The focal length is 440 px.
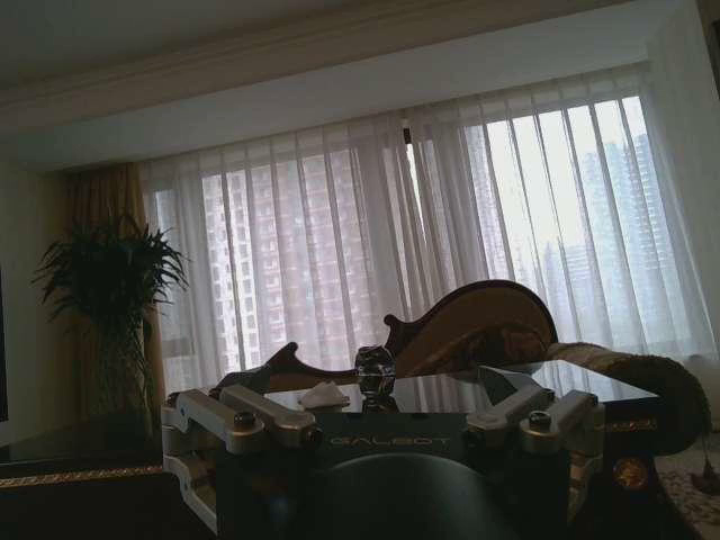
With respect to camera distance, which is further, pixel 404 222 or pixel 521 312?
pixel 404 222

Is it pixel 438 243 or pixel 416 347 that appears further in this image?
pixel 438 243

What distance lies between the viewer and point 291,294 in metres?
3.030

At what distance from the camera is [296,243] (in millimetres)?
3060

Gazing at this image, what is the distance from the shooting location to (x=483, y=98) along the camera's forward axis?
2.996 m

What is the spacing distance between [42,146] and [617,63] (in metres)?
3.485

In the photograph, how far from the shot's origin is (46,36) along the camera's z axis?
204.4cm

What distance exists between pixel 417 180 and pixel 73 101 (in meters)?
2.079

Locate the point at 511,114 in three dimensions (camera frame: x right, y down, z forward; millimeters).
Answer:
(1052, -1072, 2959)

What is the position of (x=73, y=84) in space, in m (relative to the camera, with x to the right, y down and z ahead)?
(-1.528, -1.020, 2.366)

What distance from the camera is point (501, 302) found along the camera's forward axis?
2.217 metres

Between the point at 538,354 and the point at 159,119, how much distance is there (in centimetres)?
234.3

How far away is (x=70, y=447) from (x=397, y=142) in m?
2.682

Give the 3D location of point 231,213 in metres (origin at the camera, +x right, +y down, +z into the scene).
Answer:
(-0.890, -0.428, 3.155)

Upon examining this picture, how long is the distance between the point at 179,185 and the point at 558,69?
264.8 cm

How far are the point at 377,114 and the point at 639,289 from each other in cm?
205.2

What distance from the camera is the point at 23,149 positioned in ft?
8.530

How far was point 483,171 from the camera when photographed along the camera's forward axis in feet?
9.694

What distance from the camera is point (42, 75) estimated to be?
2.331 m

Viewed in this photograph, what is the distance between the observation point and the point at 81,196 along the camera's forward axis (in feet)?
10.331

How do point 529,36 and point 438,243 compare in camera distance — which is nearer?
point 529,36
